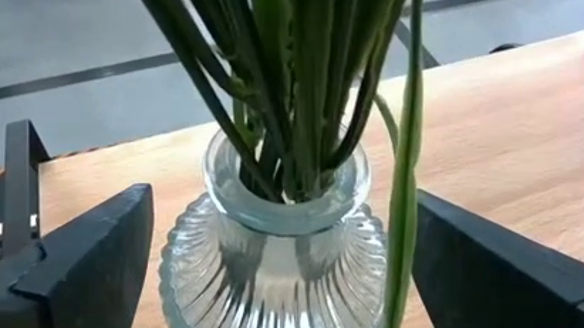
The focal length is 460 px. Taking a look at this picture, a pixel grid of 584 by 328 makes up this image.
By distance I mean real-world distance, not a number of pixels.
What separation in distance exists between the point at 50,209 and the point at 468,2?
2292 mm

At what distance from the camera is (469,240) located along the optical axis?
8.8cm

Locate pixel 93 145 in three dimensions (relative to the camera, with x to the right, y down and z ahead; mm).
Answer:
(-703, -64, 1553)

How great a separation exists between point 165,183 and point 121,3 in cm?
219.3

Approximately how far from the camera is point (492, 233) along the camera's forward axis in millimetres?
86

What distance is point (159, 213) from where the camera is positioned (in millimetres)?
218

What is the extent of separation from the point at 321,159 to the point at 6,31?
2366 mm

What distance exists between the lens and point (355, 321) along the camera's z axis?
0.107 meters

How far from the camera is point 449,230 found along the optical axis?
94 mm

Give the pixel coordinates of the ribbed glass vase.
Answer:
[266,307]

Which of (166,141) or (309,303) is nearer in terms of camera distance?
(309,303)

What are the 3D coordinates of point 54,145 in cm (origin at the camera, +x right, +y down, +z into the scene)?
(-84.3, -6.4, 154.7)

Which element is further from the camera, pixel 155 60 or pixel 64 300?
pixel 155 60

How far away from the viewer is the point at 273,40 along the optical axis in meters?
0.067

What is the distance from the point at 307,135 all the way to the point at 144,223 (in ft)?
0.155

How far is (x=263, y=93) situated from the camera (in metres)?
0.072

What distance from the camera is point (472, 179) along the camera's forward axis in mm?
243

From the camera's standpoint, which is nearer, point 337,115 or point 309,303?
point 337,115
